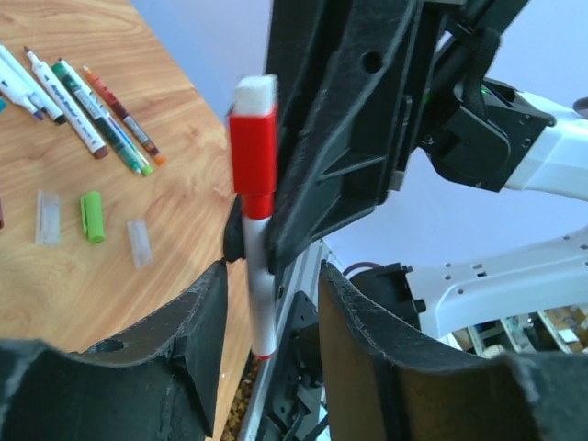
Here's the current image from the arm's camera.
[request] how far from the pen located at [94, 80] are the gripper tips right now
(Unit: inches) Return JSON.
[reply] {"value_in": 13.6}
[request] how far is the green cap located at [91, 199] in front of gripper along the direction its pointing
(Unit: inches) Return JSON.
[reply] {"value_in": 5.0}
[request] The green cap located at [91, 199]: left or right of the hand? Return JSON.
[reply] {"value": "left"}
